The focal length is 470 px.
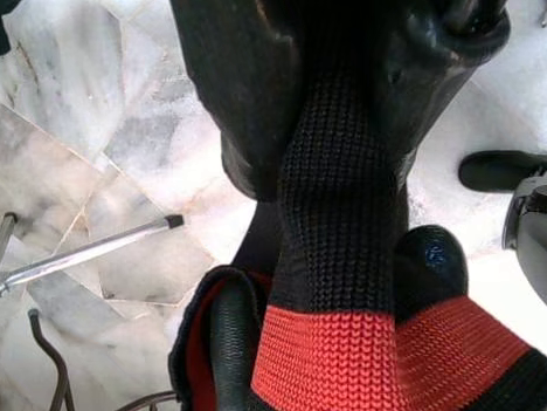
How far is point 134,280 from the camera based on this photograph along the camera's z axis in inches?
40.95

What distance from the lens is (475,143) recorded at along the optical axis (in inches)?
27.83

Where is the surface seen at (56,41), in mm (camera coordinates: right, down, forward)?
(-379, -286, 842)

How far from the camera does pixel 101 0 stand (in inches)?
31.13

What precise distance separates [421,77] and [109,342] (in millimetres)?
1250

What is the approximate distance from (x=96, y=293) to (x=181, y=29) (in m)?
1.14

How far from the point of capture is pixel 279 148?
2.73 inches

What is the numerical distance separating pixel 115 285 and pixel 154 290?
9.7cm

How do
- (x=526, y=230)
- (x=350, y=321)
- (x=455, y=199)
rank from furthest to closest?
(x=455, y=199) > (x=526, y=230) > (x=350, y=321)

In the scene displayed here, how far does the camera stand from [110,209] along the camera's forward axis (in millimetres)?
980

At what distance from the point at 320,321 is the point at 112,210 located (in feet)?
3.22

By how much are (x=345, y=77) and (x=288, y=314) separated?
0.106 ft

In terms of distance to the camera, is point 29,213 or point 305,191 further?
point 29,213

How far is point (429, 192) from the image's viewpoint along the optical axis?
74.8cm

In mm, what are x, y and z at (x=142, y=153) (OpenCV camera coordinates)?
(-235, -91, 856)

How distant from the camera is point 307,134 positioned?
0.06 meters

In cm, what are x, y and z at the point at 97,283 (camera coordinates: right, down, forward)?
(-39.8, 17.8, 107.5)

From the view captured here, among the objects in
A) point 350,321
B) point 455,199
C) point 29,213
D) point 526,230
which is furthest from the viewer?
point 29,213

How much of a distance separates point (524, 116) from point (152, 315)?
85.0cm

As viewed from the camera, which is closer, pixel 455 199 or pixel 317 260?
pixel 317 260

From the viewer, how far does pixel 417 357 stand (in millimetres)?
59

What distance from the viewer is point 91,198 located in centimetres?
98.1

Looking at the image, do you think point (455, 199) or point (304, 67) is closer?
point (304, 67)
